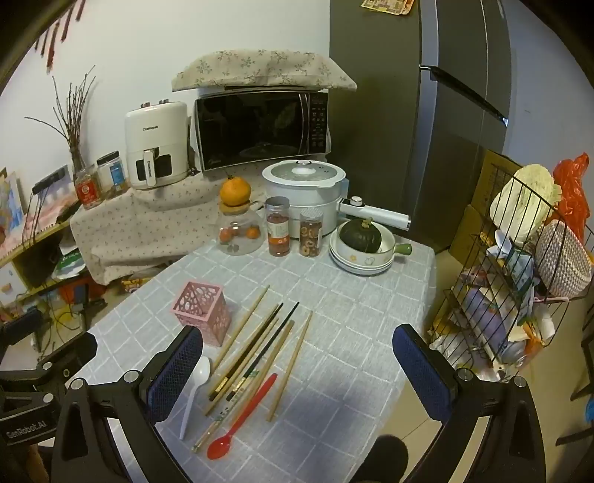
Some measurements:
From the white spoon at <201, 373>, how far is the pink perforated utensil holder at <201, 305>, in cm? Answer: about 13.1 centimeters
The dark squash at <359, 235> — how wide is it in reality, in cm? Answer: about 9.9 centimeters
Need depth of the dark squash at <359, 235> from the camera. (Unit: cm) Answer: about 50.7 centimeters
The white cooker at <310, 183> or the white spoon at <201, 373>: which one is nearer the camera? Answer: the white spoon
